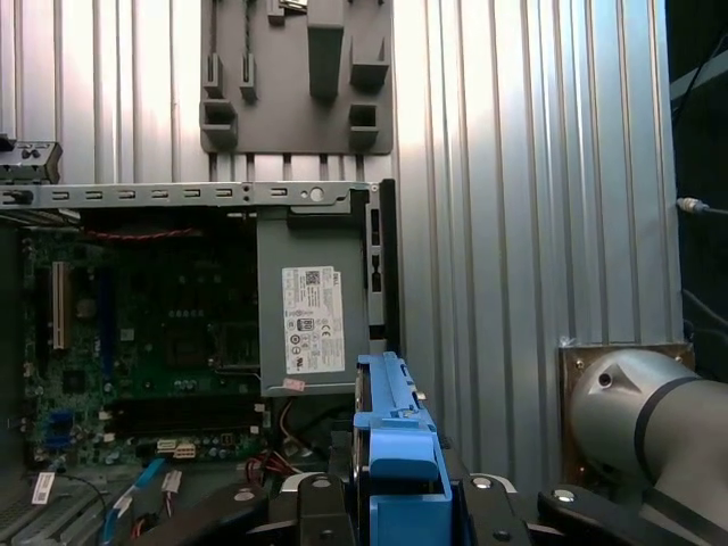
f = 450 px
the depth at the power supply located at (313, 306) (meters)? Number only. 0.331
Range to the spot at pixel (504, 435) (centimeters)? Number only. 50.3
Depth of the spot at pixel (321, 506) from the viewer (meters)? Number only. 0.100
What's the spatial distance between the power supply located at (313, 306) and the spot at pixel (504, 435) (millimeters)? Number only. 303
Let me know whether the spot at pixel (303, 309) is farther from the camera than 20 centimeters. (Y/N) Y
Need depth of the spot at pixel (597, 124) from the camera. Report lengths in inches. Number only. 20.8
